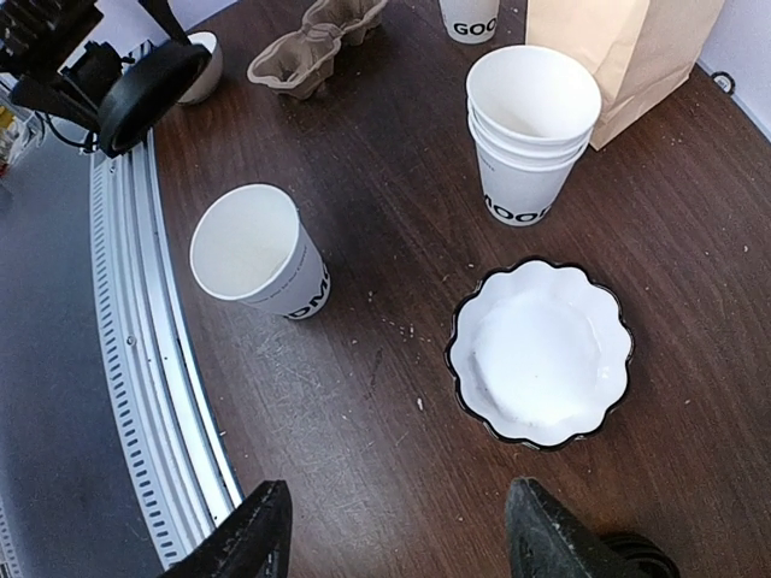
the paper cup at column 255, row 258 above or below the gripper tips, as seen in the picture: above
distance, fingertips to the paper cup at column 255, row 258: 26 cm
